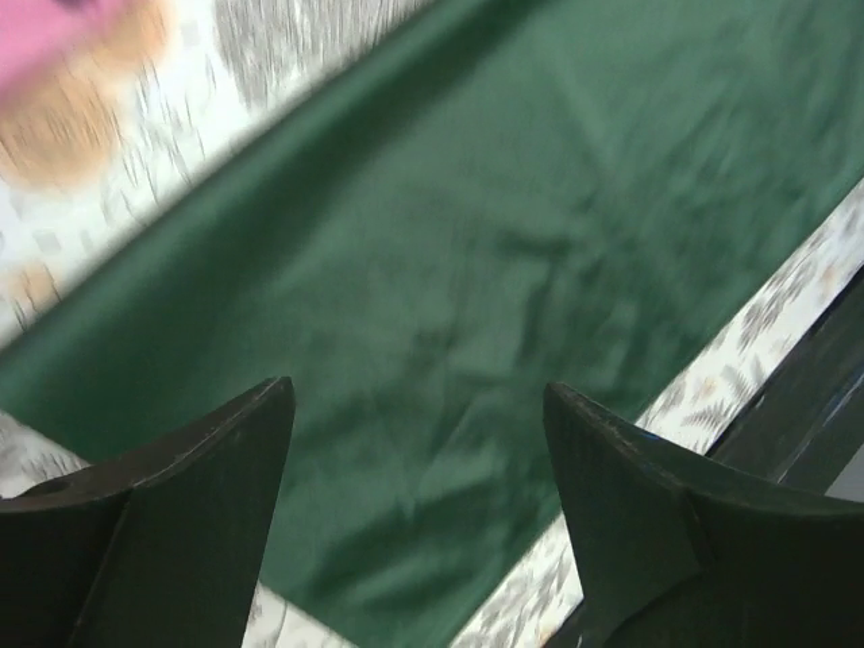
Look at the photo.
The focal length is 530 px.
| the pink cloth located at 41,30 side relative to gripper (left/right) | left |
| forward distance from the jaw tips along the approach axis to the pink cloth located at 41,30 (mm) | 87 |
